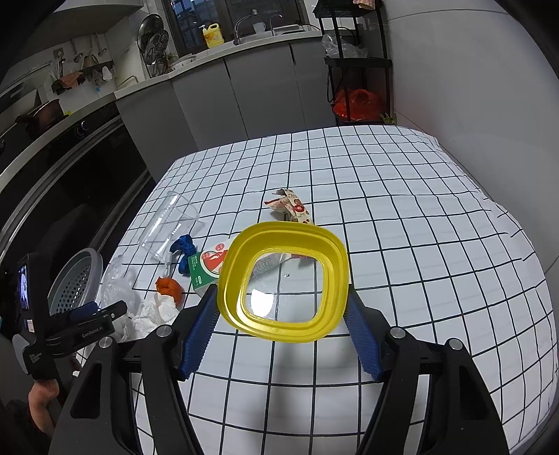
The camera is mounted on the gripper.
camera range to point (228, 219) (millimetres):
323
far object point (341, 207) vs point (331, 378):
point (341, 207)
which nearer point (270, 103) or point (112, 235):
point (112, 235)
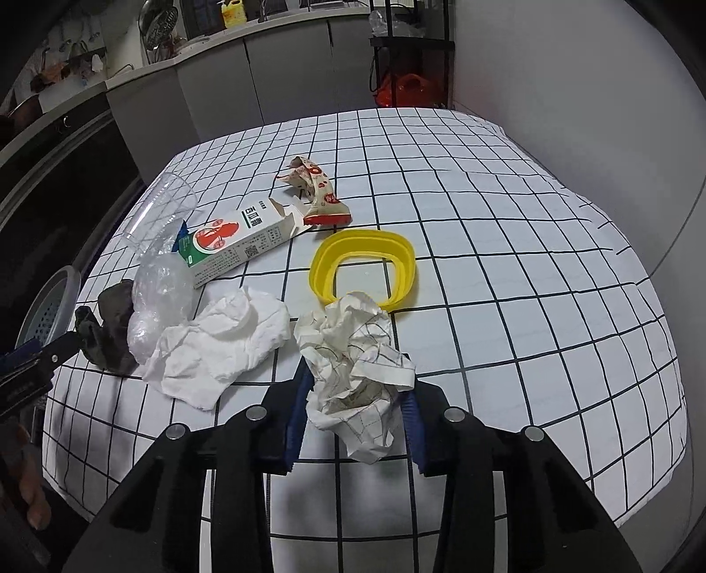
camera range to point (527, 290) (millimetres):
180
far object point (258, 345) vs point (574, 265):
point (574, 265)
which nearer point (373, 422) or point (196, 412):
point (373, 422)
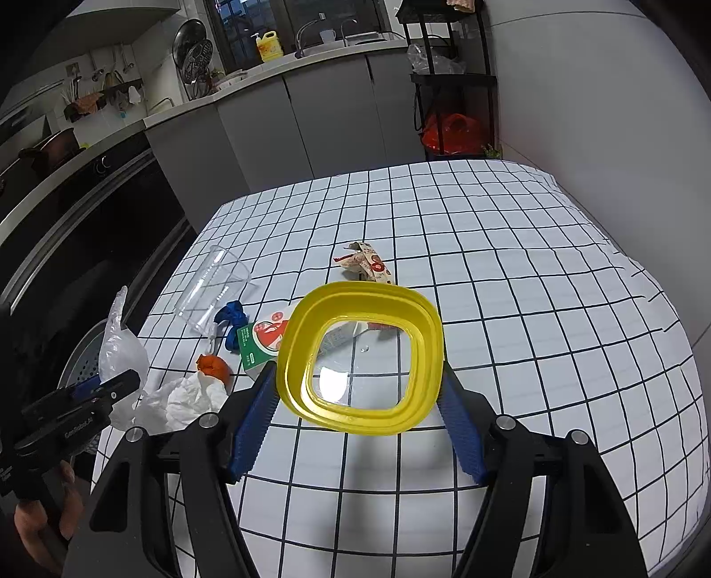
camera range to point (133, 288) (millimetres):
580
far object point (294, 218) vs point (275, 531):
point (294, 218)
which nearer point (505, 358) or point (207, 425):
point (207, 425)
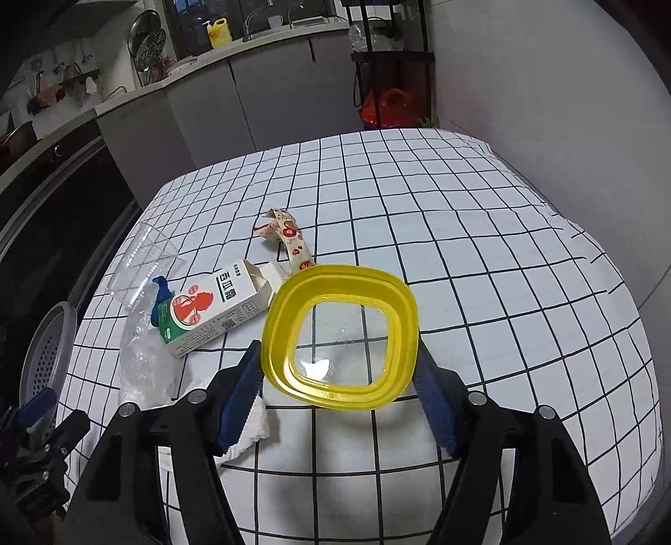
camera range to point (328, 124) (millimetres):
1017
far object point (412, 463) vs point (167, 268):
point (167, 268)
which nearer point (437, 411) or point (230, 325):
point (437, 411)
